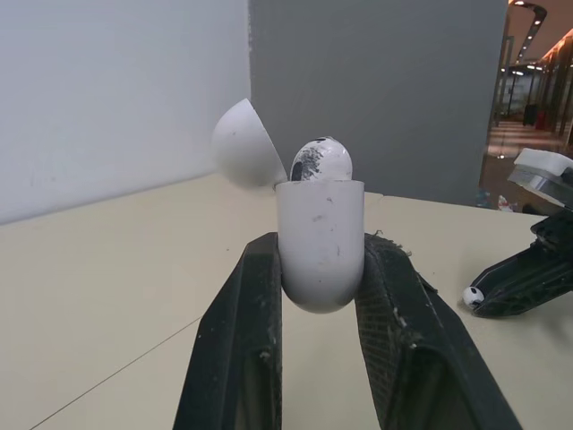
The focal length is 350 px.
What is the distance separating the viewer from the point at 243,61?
0.83 metres

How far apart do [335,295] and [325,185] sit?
0.079 feet

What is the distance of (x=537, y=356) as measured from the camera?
8.70 inches

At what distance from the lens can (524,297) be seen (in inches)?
10.09

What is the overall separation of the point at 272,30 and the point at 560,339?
781 mm

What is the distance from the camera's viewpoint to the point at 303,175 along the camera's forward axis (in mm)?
85

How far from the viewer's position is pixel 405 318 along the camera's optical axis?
0.06 meters

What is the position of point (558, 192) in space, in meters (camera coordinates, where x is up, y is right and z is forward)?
(0.016, 0.175, 0.227)

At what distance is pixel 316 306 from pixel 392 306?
2.1 cm

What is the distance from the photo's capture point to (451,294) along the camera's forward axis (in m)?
0.29

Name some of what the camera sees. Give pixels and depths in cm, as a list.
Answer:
- white earbud case (320, 240): 7.7 cm

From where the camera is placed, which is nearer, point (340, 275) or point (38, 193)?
point (340, 275)

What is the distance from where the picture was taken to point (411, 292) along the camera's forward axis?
0.07 meters

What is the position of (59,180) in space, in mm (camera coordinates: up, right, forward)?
(57, -358, 550)

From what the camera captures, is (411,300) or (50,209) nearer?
(411,300)

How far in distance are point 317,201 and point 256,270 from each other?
19 mm

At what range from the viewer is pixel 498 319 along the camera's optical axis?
0.26 m

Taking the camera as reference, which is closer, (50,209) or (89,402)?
(89,402)
